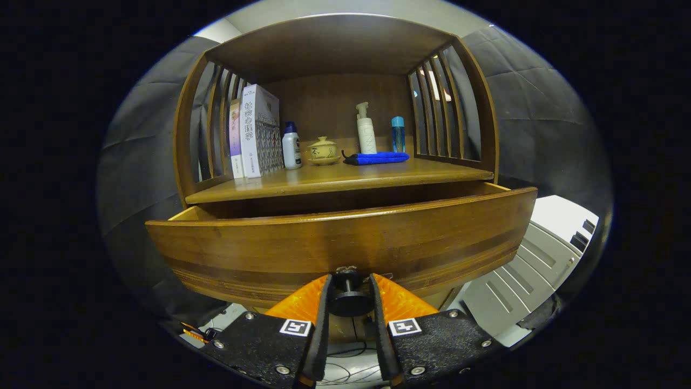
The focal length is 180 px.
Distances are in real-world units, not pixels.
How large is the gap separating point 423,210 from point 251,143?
34.6 centimetres

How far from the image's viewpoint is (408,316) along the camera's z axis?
0.07 metres

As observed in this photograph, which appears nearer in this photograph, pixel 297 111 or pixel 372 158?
pixel 372 158

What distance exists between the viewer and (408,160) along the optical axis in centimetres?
44.7

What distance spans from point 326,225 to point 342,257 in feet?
0.12

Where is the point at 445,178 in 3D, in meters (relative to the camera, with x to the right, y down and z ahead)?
(0.135, -0.038, 0.225)

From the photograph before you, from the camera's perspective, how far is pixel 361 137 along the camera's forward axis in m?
0.44

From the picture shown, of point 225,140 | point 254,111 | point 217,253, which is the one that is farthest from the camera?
point 225,140

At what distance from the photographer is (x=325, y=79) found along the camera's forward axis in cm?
44.1

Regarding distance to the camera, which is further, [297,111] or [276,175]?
[297,111]

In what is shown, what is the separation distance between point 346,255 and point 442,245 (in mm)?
89

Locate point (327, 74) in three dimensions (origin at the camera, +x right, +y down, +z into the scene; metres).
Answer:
(-0.076, -0.483, 0.433)

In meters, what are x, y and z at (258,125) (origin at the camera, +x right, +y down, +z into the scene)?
(-0.198, -0.190, 0.312)

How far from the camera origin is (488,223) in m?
0.14

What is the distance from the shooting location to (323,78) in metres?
0.44

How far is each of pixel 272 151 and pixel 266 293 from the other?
1.248ft

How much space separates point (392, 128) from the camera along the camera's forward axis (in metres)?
0.43

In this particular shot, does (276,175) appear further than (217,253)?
Yes

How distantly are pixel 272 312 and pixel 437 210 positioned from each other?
0.15m

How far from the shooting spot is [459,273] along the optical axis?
0.525 feet

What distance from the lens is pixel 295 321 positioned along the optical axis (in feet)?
0.20

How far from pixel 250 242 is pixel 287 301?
2.61 inches

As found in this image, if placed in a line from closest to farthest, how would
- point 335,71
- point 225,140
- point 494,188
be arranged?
point 494,188 → point 225,140 → point 335,71
